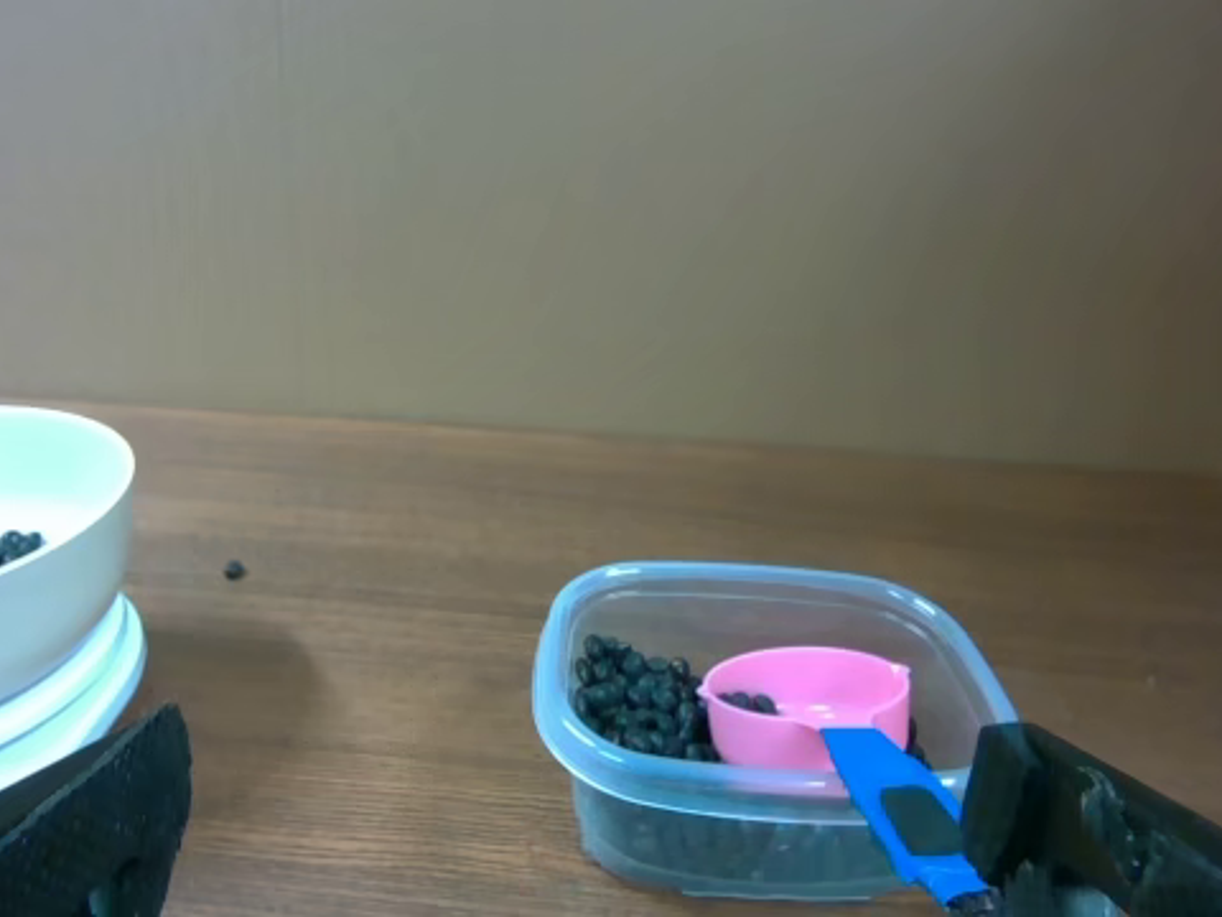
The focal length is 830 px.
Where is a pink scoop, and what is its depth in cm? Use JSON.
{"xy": [836, 686], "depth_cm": 32.8}
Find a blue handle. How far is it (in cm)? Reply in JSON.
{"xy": [887, 778], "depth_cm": 22.9}
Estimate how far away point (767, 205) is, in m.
0.567
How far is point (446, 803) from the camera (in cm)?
31.7
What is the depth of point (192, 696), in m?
0.358
